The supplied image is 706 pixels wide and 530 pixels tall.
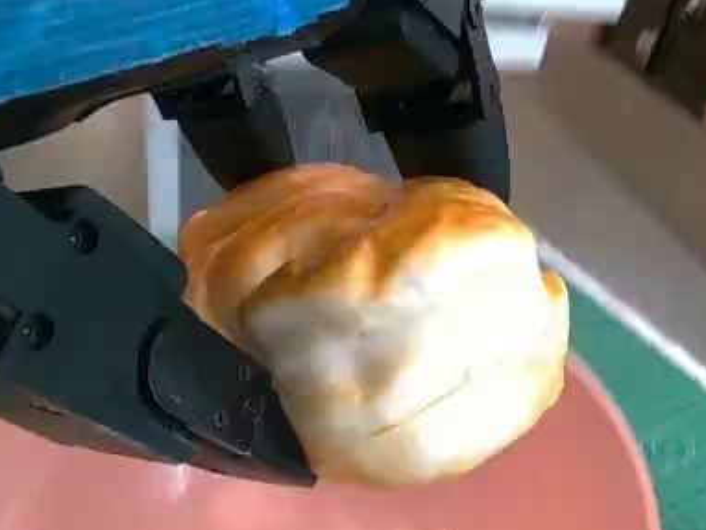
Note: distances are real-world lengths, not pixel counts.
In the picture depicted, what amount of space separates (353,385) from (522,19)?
0.855 m

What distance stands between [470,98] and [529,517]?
0.519ft

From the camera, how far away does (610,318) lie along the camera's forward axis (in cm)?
44.7

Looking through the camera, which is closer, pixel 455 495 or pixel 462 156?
pixel 462 156

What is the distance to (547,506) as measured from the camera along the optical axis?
0.783 feet

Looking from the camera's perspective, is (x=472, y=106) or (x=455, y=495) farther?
(x=455, y=495)

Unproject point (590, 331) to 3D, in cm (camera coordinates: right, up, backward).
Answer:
(14.2, -3.9, -43.3)

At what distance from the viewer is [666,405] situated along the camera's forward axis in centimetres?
38.7

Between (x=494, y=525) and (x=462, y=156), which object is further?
(x=494, y=525)

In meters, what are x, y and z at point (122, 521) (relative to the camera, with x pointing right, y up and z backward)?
(-0.069, -0.077, -0.223)

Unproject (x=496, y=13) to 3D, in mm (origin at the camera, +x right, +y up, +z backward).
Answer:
(176, 309, -869)

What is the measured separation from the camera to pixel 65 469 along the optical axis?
21.1 cm

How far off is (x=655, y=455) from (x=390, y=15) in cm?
30.8

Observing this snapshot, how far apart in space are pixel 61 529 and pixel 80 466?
19 mm

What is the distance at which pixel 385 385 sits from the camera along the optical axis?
0.113 meters

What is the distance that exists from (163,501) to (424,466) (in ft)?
0.484

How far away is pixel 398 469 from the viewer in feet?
0.382

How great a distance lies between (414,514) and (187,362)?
191 millimetres

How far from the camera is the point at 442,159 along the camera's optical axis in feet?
0.493

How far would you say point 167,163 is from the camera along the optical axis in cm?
106.0

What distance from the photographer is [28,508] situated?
0.195 metres
